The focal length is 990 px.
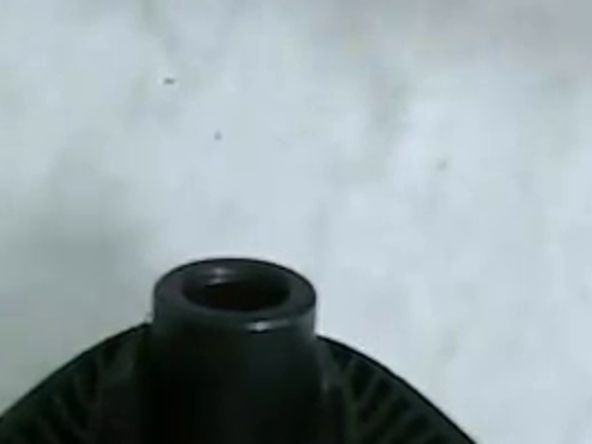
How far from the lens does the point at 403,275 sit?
0.147m

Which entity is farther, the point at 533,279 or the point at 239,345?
the point at 533,279

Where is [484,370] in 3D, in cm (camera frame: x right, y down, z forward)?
(2.8, 2.2, 14.7)

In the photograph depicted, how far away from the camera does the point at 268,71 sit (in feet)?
0.492

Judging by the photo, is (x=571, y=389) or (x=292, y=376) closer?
(x=292, y=376)

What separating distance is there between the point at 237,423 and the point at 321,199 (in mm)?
44

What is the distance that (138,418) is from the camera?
0.117 metres

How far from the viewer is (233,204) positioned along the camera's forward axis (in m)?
0.145

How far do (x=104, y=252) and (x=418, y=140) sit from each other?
0.164 ft

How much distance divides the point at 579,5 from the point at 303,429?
0.085 metres

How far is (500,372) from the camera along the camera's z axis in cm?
14.7

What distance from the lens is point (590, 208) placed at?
0.506 feet

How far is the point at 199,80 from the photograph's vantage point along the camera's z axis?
5.83 inches

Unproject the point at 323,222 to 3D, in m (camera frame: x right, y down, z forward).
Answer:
(0.004, 0.000, 0.147)

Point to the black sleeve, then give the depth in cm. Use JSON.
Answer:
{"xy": [235, 425], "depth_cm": 11.4}

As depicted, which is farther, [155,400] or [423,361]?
[423,361]

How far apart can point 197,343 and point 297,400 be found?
1.4cm

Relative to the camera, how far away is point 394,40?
0.154 metres
